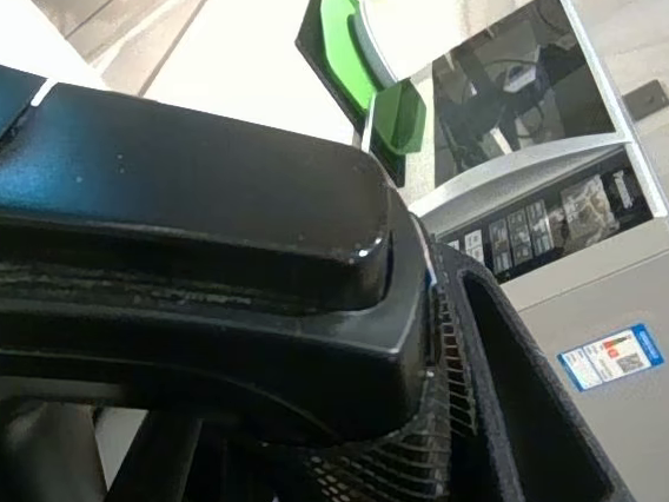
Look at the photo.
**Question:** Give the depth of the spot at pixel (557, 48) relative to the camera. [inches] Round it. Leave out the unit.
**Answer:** 31

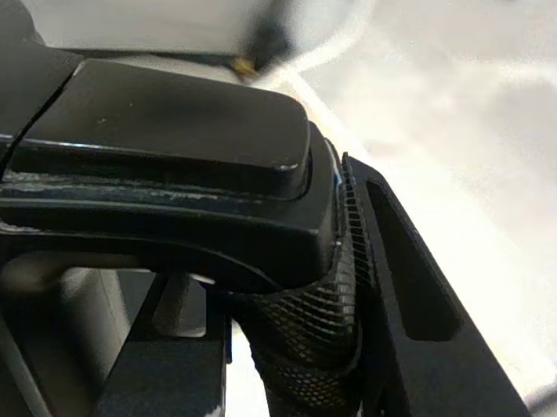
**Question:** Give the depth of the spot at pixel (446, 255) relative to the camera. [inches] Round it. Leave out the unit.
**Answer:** 22

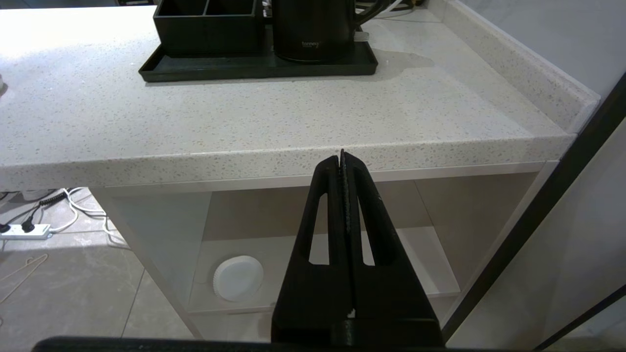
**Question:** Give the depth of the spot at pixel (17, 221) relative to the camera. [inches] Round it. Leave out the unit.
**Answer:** 53

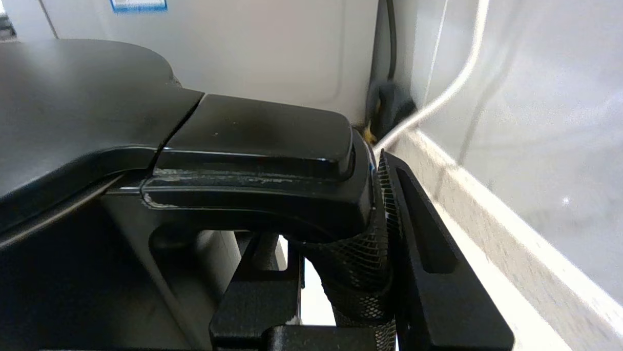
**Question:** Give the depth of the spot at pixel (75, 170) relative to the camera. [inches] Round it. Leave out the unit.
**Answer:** 3

